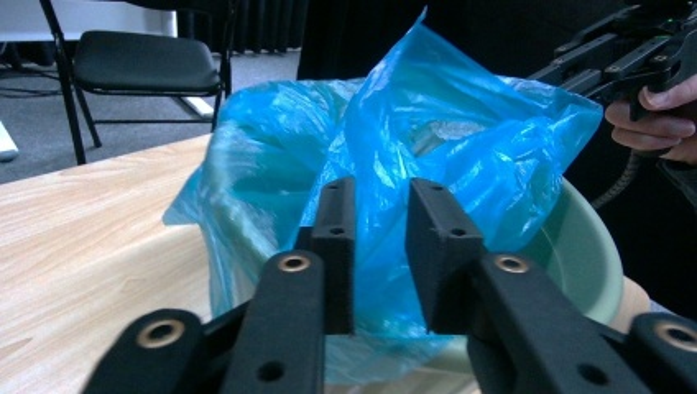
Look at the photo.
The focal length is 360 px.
How far back is the surface at (60, 168) relative to the surface at (628, 25), as seen by the camera?
A) 0.51m
B) 0.98m
B) 0.98m
At what distance from the camera does the surface at (655, 207) appear?
A) 1.52m
B) 0.99m
B) 0.99m
Tell me the distance between the camera and the surface at (298, 30).
A) 2.59m
B) 1.49m
A) 2.59m
Give the depth of the surface at (20, 61) relative to the camera.
A) 2.72m
B) 1.59m
C) 4.65m
D) 0.93m
B) 1.59m
Work out how far the surface at (676, 133) is from the camera's viewpoint.
A) 0.12m
B) 0.26m
C) 0.18m
B) 0.26m
Distance, the surface at (676, 133) to the surface at (655, 207)?
A) 0.96m
B) 1.38m
C) 0.67m
D) 1.98m
A) 0.96m
Kindly provide the distance between the surface at (20, 61) and the surface at (298, 30).
A) 4.54m
B) 1.61m
C) 2.70m
B) 1.61m
